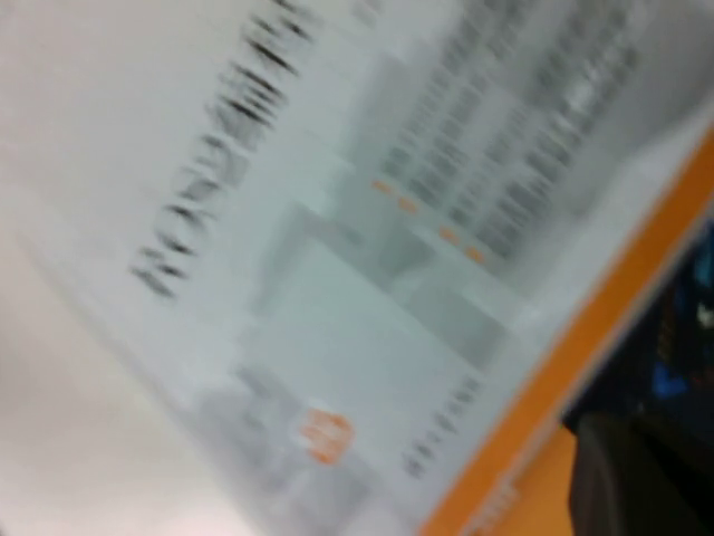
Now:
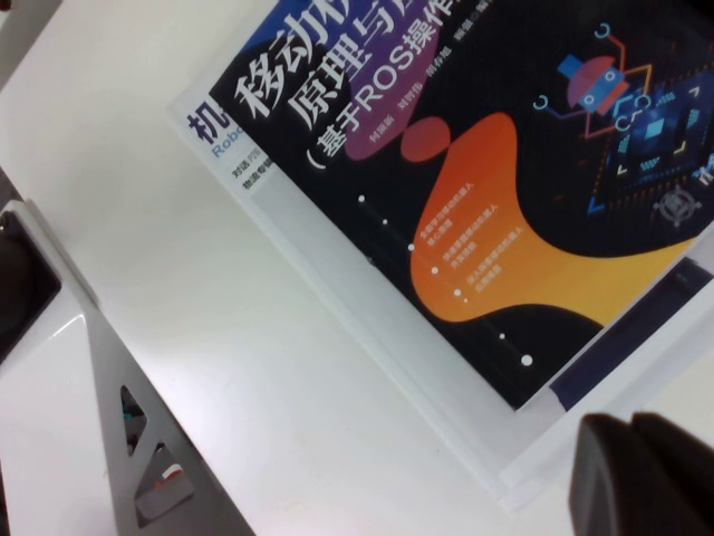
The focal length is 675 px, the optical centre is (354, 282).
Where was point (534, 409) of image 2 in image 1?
out of view
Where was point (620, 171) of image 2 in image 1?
[705, 311]
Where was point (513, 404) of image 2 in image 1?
out of view
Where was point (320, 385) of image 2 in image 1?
out of view
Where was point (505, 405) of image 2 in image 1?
out of view
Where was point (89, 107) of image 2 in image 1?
out of view
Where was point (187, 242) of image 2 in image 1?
[73, 402]
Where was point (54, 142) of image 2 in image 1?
out of view
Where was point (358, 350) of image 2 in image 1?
out of view
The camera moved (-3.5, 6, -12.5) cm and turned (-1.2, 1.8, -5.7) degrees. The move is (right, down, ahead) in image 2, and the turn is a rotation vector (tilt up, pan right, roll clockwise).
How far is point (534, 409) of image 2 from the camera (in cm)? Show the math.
In image 1: out of view, so can't triangulate
Depth: about 31.1 cm
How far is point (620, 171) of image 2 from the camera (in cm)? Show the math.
In image 1: (705, 311)
Lens distortion: small
With the camera's turn undone = (705, 311) rotated by (1.2, -1.8, 5.7) degrees = (674, 330)
Parallax in y = 330 - 171 = 159 px
Pixels from centre = 330 - 282 = 48 px
Depth = (focal length * move down - pixels from centre * move ahead) / parallax = (675 * 6 - 48 * (-12.5)) / 159 = (4050 - (-600)) / 159 = 4650 / 159 = 29.2 cm
